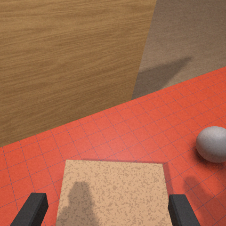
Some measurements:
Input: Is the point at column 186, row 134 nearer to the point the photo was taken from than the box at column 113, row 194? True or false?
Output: False
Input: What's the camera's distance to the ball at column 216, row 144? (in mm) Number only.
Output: 213
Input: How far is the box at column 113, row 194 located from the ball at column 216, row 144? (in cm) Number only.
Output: 12.5
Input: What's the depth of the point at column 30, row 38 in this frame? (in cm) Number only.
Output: 45.1
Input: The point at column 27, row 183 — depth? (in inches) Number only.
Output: 7.9
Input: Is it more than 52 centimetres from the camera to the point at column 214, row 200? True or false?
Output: False
